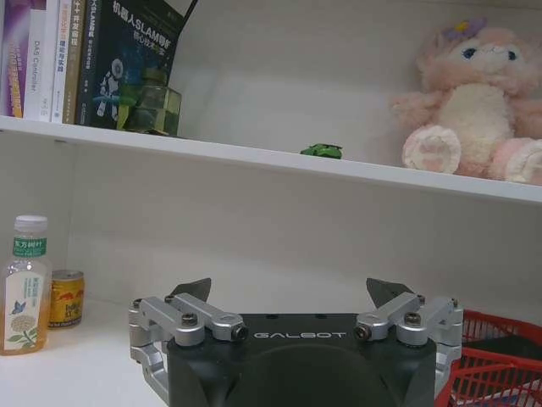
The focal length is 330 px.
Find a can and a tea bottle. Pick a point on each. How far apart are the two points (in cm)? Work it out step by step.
Can: pixel (67, 298), depth ~ 56.7 cm
Tea bottle: pixel (21, 283), depth ~ 47.6 cm
Difference in the image plane ~ 4.7 cm
Depth difference = 56.7 - 47.6 = 9.1 cm
Distance = sqrt(difference in the image plane**2 + depth difference**2) = sqrt(4.7**2 + 9.1**2) = 10.2 cm
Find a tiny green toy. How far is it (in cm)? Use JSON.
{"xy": [321, 151], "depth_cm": 45.2}
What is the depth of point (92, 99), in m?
0.493
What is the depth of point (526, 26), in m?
0.578
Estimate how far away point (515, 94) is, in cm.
49.6
